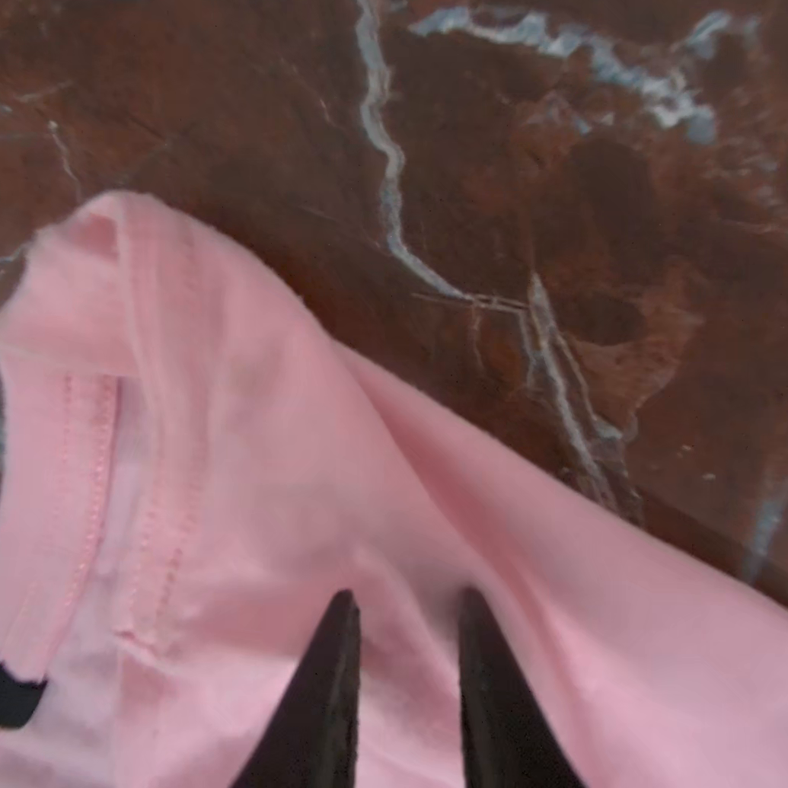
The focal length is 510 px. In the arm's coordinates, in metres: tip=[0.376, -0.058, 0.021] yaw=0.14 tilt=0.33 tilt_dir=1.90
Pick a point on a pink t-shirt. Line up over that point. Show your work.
Pink t-shirt: at (152, 551)
Going straight down, the gripper lands at: (403, 610)
Gap right in the image: about -0.051 m
Gap up in the image: about 0.007 m
Image right, in the arm's axes = (cos(yaw), sin(yaw)) = (cos(0.14), sin(0.14)) = (0.990, 0.140)
Image up, in the arm's axes = (-sin(yaw), cos(yaw)) = (-0.140, 0.990)
Move = gap right * image right + gap up * image up = -0.051 * (0.990, 0.140) + 0.007 * (-0.140, 0.990) = (-0.051, 0.000) m
Goal = tip + move = (0.376, -0.058) + (-0.051, 0.000) = (0.325, -0.058) m
Distance to move = sqrt((-0.051)^2 + 0.000^2) = 0.051 m
Lined up to begin with (within 0.02 m)? 0.051 >= 0.02, so no
